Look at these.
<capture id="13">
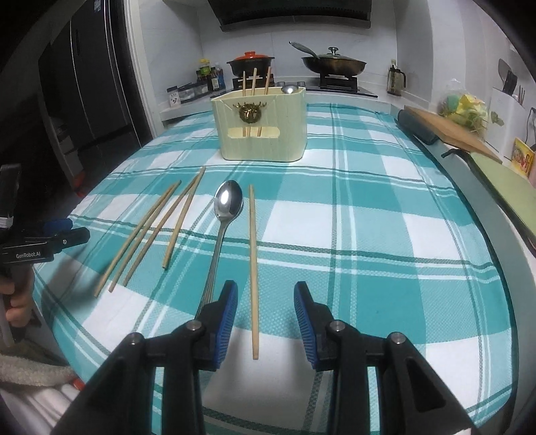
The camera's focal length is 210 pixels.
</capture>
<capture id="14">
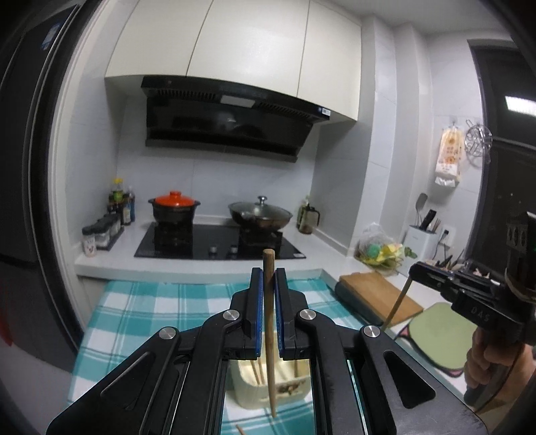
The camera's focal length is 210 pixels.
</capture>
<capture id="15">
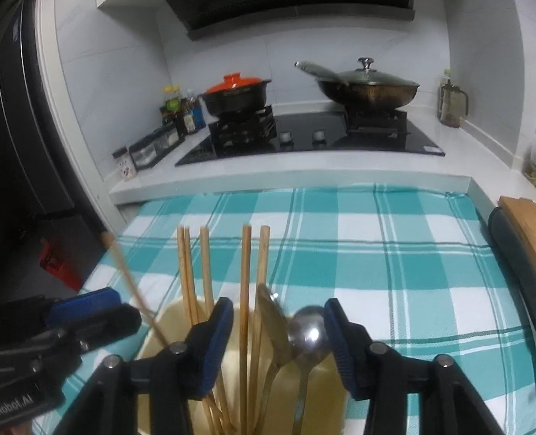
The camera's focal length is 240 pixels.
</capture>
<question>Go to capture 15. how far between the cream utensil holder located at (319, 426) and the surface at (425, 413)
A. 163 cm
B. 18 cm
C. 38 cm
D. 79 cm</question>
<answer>B</answer>
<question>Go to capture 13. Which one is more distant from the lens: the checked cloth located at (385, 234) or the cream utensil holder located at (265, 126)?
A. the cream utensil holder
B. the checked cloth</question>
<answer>A</answer>
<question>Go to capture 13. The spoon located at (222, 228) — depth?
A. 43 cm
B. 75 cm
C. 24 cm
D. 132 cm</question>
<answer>C</answer>
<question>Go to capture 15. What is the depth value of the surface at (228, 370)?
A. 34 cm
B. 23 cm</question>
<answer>B</answer>
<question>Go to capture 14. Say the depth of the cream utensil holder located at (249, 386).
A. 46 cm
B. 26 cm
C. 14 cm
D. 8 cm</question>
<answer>B</answer>
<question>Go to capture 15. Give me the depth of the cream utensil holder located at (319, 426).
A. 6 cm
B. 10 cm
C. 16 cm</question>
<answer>C</answer>
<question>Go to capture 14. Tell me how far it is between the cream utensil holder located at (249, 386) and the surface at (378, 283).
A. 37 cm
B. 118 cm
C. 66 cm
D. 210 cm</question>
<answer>C</answer>
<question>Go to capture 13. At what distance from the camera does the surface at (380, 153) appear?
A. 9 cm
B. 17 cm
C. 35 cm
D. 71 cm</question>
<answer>C</answer>
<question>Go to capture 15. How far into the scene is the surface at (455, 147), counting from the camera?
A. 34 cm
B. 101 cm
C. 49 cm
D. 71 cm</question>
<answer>C</answer>
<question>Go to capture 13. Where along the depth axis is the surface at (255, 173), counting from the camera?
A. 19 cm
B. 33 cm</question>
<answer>B</answer>
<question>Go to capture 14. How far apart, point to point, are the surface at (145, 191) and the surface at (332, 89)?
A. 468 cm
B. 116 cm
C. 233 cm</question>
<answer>B</answer>
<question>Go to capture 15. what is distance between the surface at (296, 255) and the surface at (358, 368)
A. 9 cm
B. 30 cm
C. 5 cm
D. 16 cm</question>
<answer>B</answer>
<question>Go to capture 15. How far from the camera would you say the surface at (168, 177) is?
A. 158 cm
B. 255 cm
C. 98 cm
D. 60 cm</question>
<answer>D</answer>
